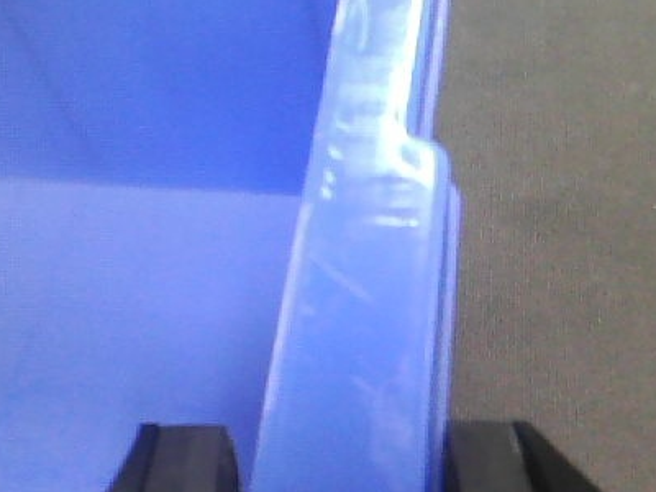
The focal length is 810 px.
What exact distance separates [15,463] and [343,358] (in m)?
0.218

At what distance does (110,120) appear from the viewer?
1.009ft

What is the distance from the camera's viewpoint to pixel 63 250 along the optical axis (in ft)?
1.087

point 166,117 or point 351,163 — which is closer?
point 351,163

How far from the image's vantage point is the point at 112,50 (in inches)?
10.73

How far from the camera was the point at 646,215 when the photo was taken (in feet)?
1.637

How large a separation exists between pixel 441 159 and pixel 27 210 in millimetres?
261

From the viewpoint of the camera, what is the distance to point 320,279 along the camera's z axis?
4.49 inches

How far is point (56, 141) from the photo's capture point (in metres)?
0.322

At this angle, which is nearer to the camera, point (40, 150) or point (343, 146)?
point (343, 146)

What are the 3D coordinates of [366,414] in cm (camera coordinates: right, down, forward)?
(0.5, 2.1, 10.3)

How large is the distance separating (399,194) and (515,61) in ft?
1.685

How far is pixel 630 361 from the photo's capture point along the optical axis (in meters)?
0.435

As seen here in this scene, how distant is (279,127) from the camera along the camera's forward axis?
29.8cm

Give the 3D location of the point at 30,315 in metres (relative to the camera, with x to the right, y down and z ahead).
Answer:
(-0.116, 0.027, 0.316)

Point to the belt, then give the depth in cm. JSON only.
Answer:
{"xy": [651, 217], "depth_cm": 49.8}

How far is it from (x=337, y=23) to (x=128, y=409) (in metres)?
0.190

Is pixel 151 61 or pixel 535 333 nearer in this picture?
pixel 151 61
